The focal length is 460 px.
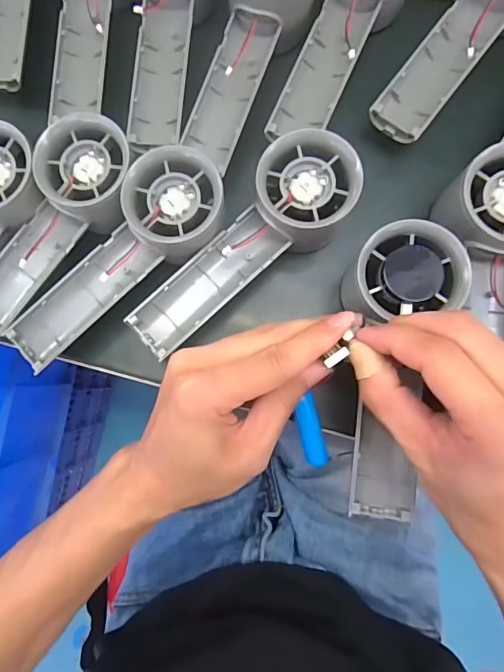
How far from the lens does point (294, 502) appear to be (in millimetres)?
419

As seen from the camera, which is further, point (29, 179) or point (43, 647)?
point (43, 647)

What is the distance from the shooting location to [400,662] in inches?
14.43

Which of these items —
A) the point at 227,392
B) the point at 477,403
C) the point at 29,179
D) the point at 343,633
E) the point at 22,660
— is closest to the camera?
the point at 477,403

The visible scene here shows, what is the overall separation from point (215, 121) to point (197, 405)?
0.189 meters

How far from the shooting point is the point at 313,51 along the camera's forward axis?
294 mm

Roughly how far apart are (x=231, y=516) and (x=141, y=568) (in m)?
0.094

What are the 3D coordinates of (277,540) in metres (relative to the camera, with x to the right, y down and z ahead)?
(0.020, 0.173, 0.405)

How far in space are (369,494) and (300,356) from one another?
3.81 inches

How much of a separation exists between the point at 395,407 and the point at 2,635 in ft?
0.865

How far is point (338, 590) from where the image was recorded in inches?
15.60

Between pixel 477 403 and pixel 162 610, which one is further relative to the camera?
pixel 162 610

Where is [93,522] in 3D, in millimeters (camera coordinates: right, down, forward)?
(-91, 106, 261)

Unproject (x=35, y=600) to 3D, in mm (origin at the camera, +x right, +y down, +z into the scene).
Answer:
(-128, 155, 269)

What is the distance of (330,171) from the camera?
0.262 m

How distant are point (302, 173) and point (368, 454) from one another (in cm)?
16.4

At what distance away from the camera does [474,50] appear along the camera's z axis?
0.282 meters

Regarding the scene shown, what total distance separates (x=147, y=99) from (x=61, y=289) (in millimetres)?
137

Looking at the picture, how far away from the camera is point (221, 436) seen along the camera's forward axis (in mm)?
232

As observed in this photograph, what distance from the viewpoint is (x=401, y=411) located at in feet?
0.730

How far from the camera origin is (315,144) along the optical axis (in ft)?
0.854

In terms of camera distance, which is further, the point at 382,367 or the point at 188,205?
the point at 188,205

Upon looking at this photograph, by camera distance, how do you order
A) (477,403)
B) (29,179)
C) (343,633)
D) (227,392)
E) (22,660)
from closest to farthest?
(477,403) < (227,392) < (29,179) < (22,660) < (343,633)
